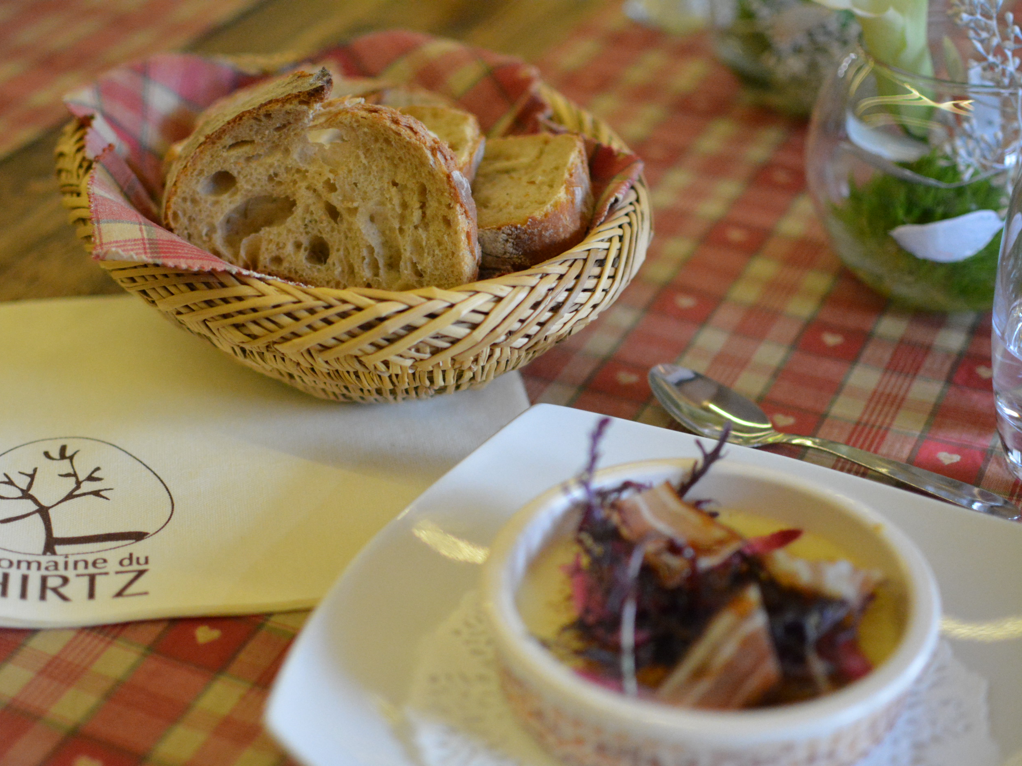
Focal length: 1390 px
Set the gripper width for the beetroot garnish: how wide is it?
approximately 3.1 in
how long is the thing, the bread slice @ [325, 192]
approximately 4.6 in
